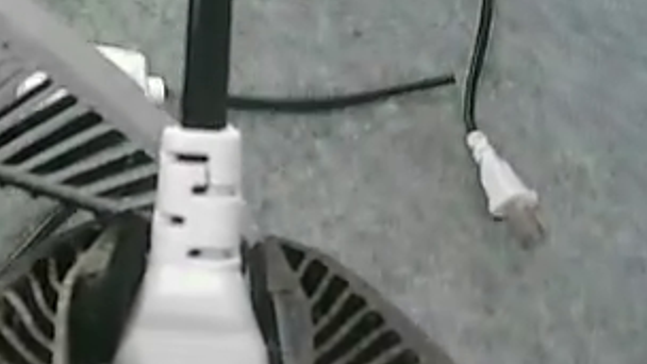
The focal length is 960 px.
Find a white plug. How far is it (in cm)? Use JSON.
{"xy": [513, 203], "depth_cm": 38.5}
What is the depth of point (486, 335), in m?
0.36
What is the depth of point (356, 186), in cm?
37.2
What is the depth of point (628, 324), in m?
0.38
